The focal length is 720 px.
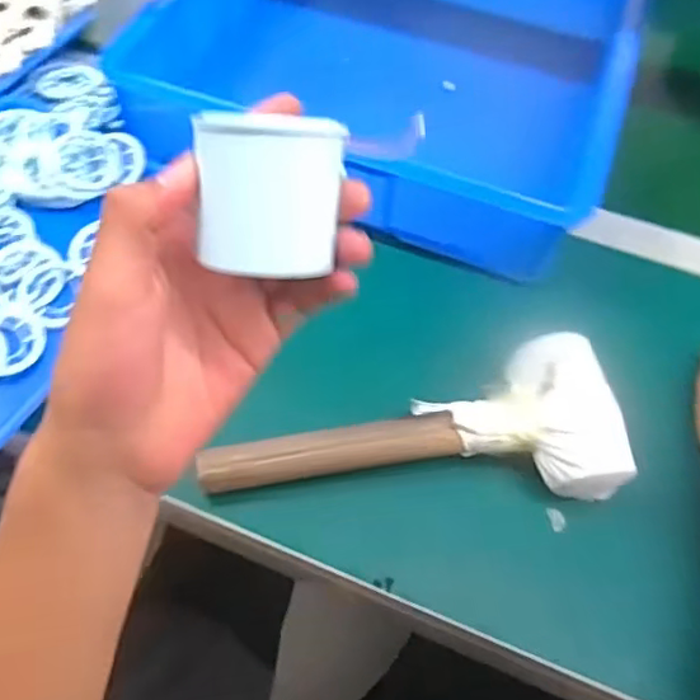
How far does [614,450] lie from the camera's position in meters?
0.497

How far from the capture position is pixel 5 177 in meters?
0.585

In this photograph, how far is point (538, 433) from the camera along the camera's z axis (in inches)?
19.82

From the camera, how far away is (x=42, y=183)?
58.5 cm

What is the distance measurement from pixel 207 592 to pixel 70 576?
1.270ft

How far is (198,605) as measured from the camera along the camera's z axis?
0.635m

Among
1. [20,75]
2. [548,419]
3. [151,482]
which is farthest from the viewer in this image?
[20,75]

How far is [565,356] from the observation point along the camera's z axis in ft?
1.655

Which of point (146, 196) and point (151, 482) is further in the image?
point (151, 482)

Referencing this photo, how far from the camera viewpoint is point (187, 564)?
0.638 metres

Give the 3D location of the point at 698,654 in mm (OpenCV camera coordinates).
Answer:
(216, 190, 491)

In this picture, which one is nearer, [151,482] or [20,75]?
[151,482]

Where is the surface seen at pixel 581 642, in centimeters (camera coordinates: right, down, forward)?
(15.0, 19.2, 51.0)

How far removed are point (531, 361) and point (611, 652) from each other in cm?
19.5

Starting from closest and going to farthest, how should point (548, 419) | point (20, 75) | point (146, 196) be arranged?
point (146, 196) < point (548, 419) < point (20, 75)

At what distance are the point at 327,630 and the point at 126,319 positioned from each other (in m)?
0.699

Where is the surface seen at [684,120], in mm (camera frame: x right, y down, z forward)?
(694, -486, 1562)

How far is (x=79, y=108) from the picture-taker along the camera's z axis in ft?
2.130

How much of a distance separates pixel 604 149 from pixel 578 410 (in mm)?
212

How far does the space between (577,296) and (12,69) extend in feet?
1.800

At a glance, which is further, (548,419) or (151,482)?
(548,419)

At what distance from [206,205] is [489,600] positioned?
1.278 ft

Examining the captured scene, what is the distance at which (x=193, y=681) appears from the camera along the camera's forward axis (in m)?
0.617
